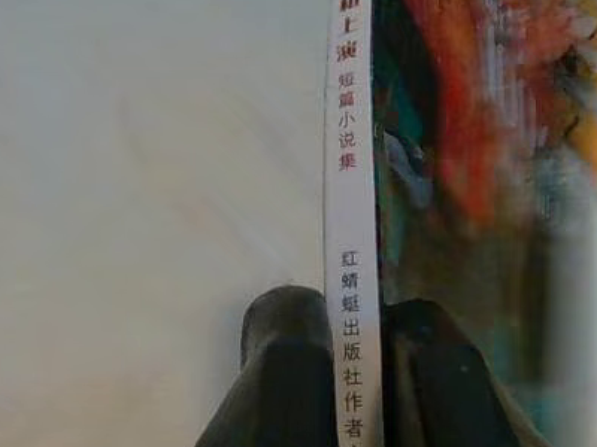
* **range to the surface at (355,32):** 3.6 inches
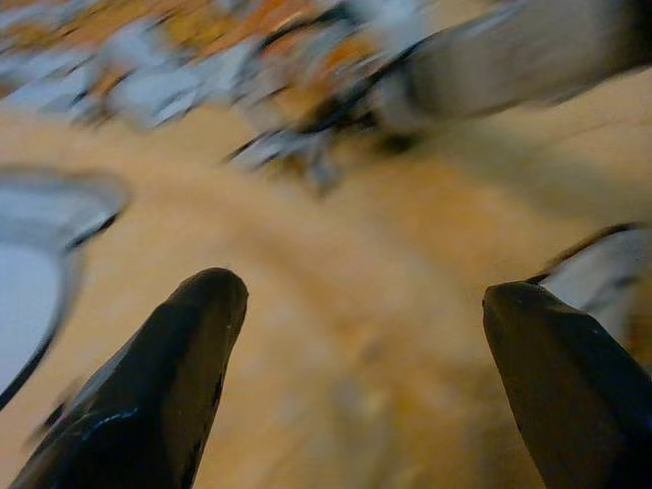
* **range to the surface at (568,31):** 7.6 inches
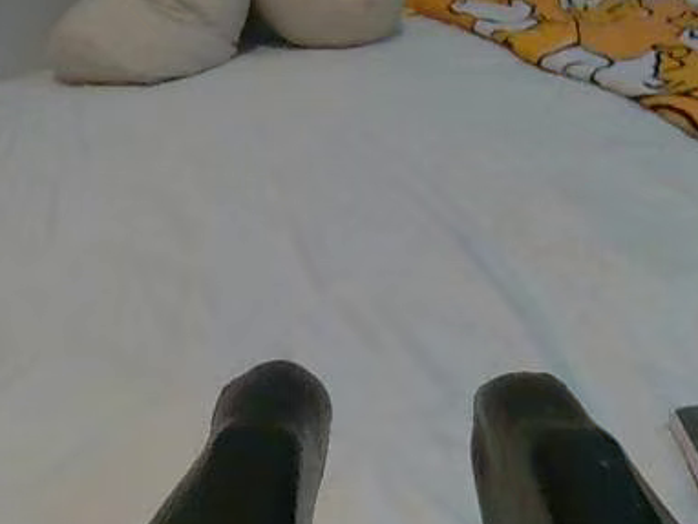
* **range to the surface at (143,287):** 18.9 inches
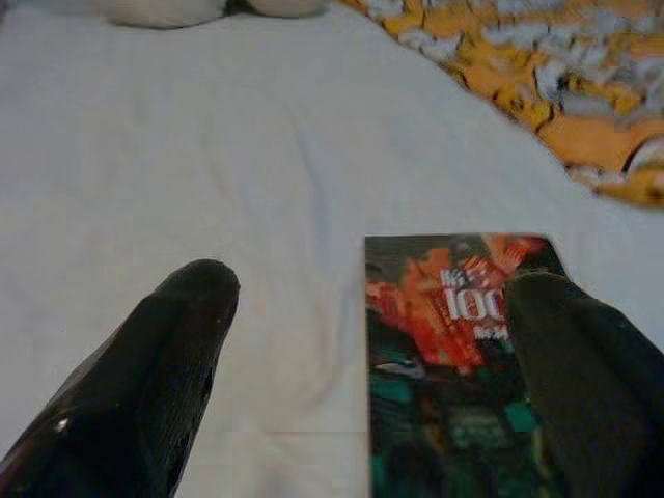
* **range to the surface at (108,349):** 2.6 inches
